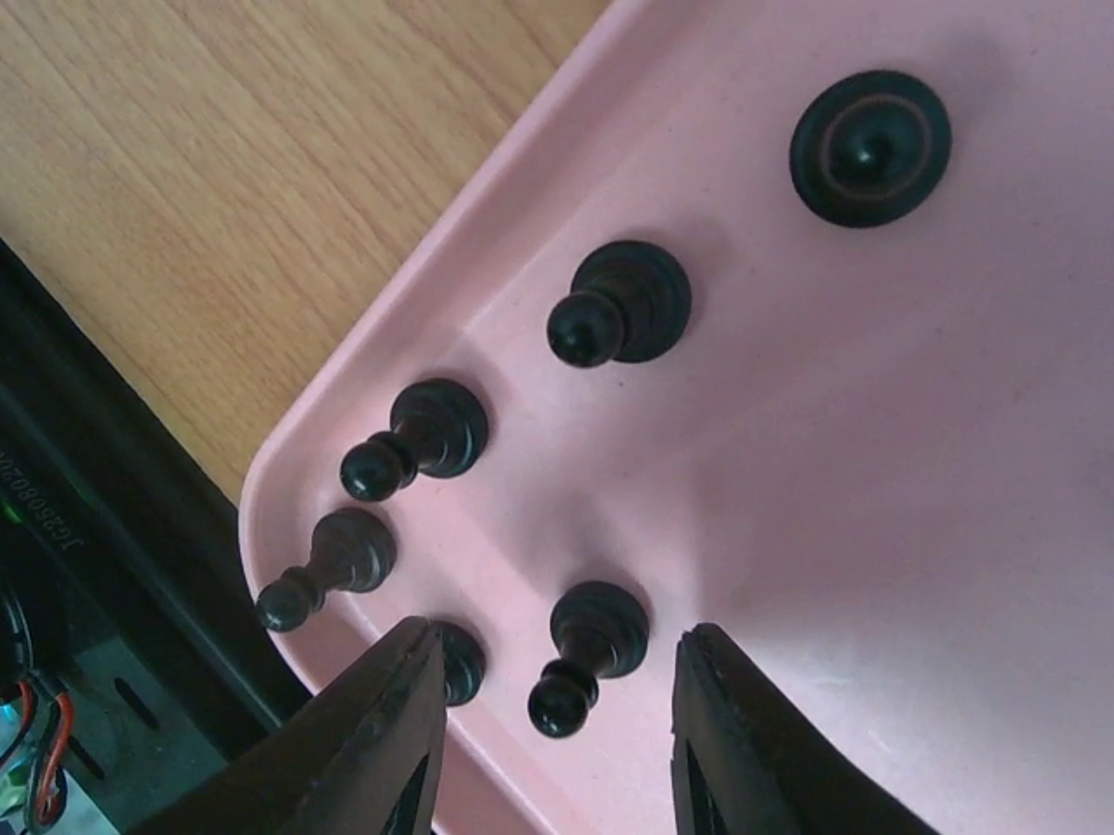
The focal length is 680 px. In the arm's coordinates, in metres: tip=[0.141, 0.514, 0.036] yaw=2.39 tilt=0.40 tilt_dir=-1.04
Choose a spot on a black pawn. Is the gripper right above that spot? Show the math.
Black pawn: pixel (597, 625)
Where the gripper would land: (565, 658)
Error right in the picture ≈ 0.001 m
Error up in the picture ≈ 0.000 m
Picture right, in the arm's axes = (cos(yaw), sin(yaw)) = (cos(2.39), sin(2.39)) = (-0.731, 0.683)
Picture up, in the arm's axes = (-sin(yaw), cos(yaw)) = (-0.683, -0.731)
Move = error right * picture right + error up * picture up = 0.001 * (-0.731, 0.683) + 0.000 * (-0.683, -0.731) = (-0.001, 0.001) m
Target = tip + move = (0.141, 0.514) + (-0.001, 0.001) = (0.140, 0.515) m
Length of the move = sqrt((-0.001)^2 + 0.001^2) = 0.001 m
Lined up (within 0.02 m)? 0.001 < 0.02, so yes
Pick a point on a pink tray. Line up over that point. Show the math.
Pink tray: pixel (860, 474)
Where the gripper would land: (565, 658)
Error right in the picture ≈ 0.034 m
Error up in the picture ≈ 0.028 m
Picture right, in the arm's axes = (cos(yaw), sin(yaw)) = (cos(2.39), sin(2.39)) = (-0.731, 0.683)
Picture up, in the arm's axes = (-sin(yaw), cos(yaw)) = (-0.683, -0.731)
Move = error right * picture right + error up * picture up = 0.034 * (-0.731, 0.683) + 0.028 * (-0.683, -0.731) = (-0.044, 0.003) m
Target = tip + move = (0.141, 0.514) + (-0.044, 0.003) = (0.097, 0.517) m
Length of the move = sqrt((-0.044)^2 + 0.003^2) = 0.044 m
Lined up to begin with (within 0.02 m)? 0.044 >= 0.02, so no
